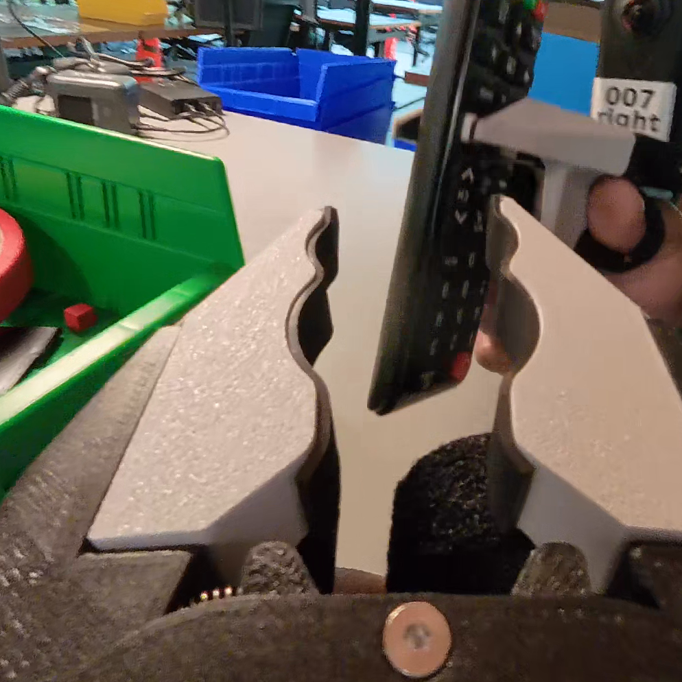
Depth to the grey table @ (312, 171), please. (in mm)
569 mm.
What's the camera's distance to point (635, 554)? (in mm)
61 mm.
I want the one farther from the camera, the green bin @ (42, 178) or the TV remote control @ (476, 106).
The green bin.
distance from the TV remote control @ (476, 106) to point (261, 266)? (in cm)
7.9 cm.
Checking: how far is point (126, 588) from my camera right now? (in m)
0.066 m.
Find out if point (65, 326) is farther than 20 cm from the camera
Yes.
